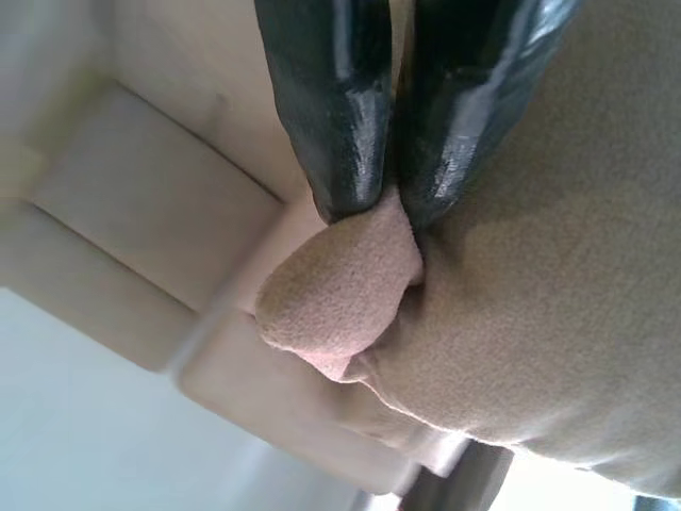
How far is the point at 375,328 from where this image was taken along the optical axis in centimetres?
8.9

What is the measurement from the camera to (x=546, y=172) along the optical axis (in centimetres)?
9.0

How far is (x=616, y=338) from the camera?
0.10 meters

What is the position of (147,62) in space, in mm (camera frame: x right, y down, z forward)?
(-464, -472, 1018)

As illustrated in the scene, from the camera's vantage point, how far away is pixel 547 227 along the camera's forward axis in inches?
3.58

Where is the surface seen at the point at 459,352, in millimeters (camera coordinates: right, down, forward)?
(28, 22, 100)

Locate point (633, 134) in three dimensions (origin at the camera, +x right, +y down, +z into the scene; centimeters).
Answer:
(6.1, -2.6, 8.7)

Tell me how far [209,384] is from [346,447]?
13.16 inches

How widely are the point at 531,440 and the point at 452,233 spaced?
61 mm

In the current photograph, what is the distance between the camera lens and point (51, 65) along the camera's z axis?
35.36 inches

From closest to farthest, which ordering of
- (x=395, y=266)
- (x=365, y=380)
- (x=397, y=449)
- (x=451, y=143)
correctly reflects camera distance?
(x=451, y=143), (x=395, y=266), (x=365, y=380), (x=397, y=449)

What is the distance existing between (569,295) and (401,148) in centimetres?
5.2

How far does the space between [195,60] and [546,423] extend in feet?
3.30

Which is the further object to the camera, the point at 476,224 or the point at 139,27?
the point at 139,27

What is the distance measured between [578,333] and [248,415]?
91.2cm

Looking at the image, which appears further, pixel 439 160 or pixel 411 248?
pixel 411 248

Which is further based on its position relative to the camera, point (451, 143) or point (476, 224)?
point (476, 224)

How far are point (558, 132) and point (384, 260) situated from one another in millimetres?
47

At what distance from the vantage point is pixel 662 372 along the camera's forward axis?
9.9cm

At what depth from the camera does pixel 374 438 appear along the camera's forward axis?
895 millimetres

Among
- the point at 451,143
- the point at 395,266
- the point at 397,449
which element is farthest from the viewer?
the point at 397,449

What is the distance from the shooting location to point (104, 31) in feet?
3.23

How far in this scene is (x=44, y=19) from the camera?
842mm
